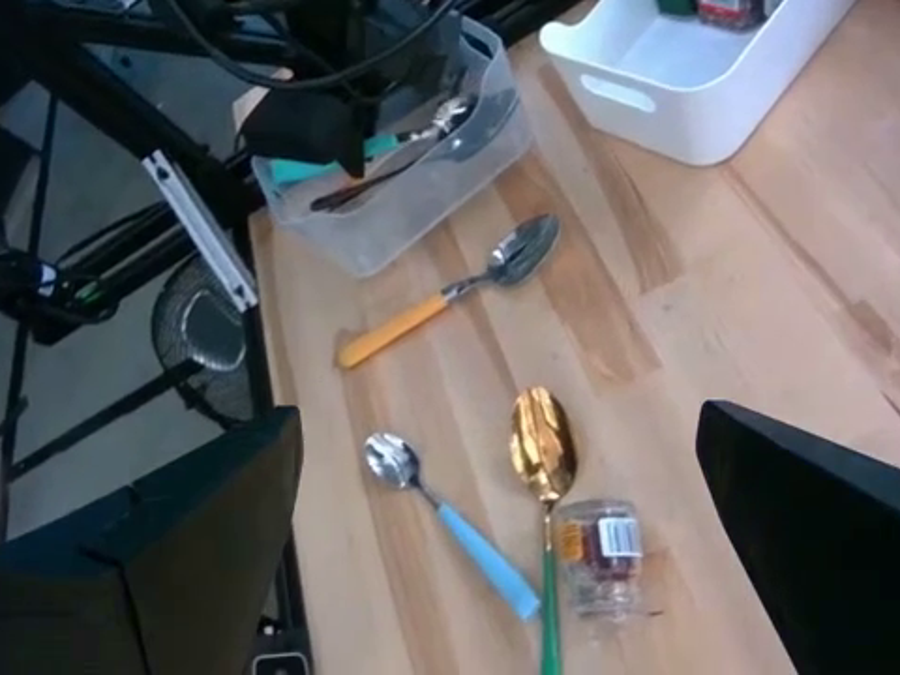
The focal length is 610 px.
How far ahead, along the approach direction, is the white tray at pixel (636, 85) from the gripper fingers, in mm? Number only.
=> 294
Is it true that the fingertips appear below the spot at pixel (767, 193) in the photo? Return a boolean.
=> True
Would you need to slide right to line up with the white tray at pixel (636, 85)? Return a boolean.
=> True
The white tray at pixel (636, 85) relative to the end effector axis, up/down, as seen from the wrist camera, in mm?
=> up: 66
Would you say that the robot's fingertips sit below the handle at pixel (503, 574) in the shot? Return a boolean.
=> False
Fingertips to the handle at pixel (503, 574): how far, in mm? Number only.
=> 260
